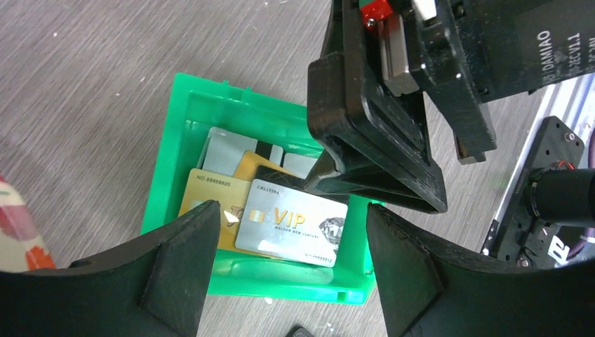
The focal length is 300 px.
Question: how far from the silver VIP card at pixel (292,222) are the gripper tips right now
Answer: approx 9.6 cm

Question: how far from the gold card at pixel (209,186) are the gripper tips right now
Answer: approx 9.8 cm

Question: how far from the green tray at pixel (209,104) are the gripper tips right now
Answer: approx 8.6 cm

